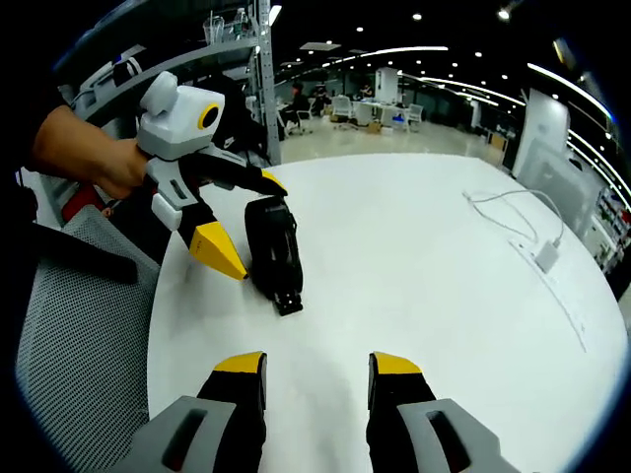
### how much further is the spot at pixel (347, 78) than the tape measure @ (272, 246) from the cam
3.639 m

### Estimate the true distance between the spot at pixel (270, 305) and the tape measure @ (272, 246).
0.063 m

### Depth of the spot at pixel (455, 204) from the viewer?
0.337 m

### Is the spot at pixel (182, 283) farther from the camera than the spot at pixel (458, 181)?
Nope

